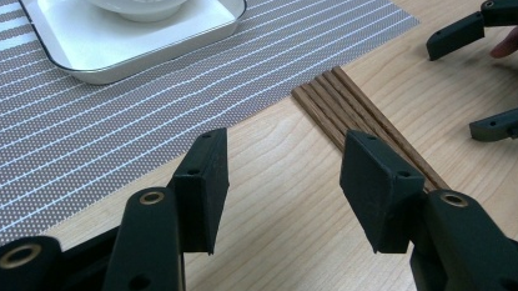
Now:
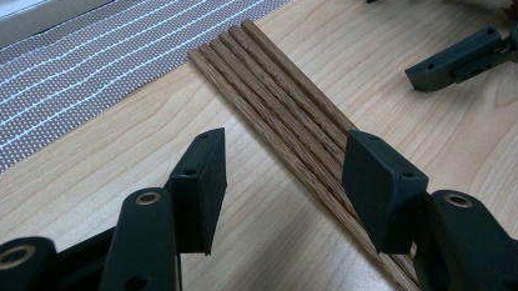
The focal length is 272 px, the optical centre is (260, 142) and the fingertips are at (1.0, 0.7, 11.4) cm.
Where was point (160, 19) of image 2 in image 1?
[265, 57]
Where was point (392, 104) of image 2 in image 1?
[454, 148]
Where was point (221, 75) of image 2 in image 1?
[321, 110]
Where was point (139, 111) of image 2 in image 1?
[256, 132]
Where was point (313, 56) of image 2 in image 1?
[389, 102]
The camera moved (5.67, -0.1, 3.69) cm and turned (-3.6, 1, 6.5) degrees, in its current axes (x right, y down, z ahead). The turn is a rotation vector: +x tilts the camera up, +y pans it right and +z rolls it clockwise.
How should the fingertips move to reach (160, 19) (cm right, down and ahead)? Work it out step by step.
In image 1: (265, 57)
Lens distortion: small
With the camera's turn undone = (265, 57) rotated by (3.6, -1, -6.5) degrees = (249, 38)
Parallax in x = 249 - 160 = 89 px
Pixels from centre = 249 - 260 = -11 px
Depth = (focal length * move right - pixels from centre * move ahead) / parallax = (272 * 5.67 - (-11) * 3.69) / 89 = (1542.24 - (-40.59)) / 89 = 1582.83 / 89 = 17.8 cm
Right of the camera ~ -6.6 cm
Down from the camera ~ -8.2 cm
From the fingertips = (right, down, depth) - fingertips = (-6.6, -8.2, 17.8) - (1.0, 0.7, 11.4) = (-7.6, -8.9, 6.4) cm
Between the fingers? no
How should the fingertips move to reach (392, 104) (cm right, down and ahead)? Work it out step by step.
In image 1: (454, 148)
Lens distortion: small
With the camera's turn undone = (454, 148) rotated by (3.6, -1, -6.5) degrees = (446, 109)
Parallax in x = 446 - 392 = 54 px
Pixels from centre = 446 - 260 = 186 px
Depth = (focal length * move right - pixels from centre * move ahead) / parallax = (272 * 5.67 - 186 * 3.69) / 54 = (1542.24 - 686.34) / 54 = 855.9 / 54 = 15.8 cm
Right of the camera = (x - centre x) * depth / focal length = (392 - 260) * 15.8 / 272 = 7.7 cm
Down from the camera = (y - centre y) * depth / focal length = (104 - 142) * 15.8 / 272 = -2.2 cm
From the fingertips = (right, down, depth) - fingertips = (7.7, -2.2, 15.8) - (1.0, 0.7, 11.4) = (6.7, -2.9, 4.4) cm
Between the fingers? no
